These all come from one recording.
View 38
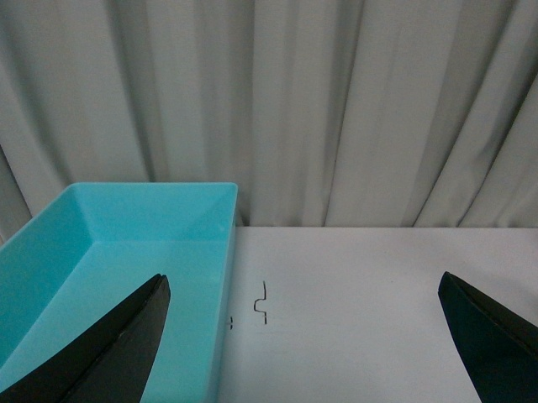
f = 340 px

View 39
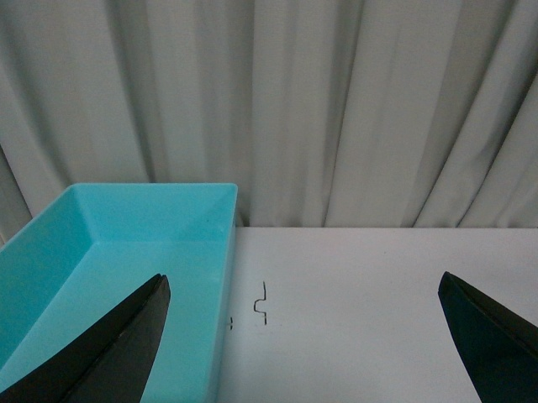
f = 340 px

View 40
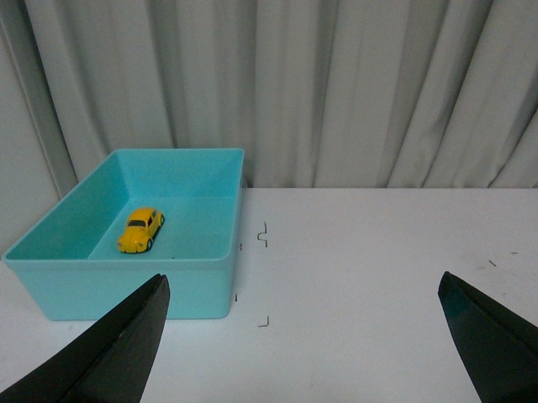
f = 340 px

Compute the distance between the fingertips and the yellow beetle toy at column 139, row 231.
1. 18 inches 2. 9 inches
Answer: 1
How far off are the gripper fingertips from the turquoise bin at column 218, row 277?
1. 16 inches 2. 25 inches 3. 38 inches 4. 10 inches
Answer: 4
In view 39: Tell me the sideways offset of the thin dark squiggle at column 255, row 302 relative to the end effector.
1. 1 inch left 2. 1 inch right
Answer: 1
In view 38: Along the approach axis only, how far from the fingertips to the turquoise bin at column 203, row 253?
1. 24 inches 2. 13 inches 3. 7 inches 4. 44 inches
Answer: 2
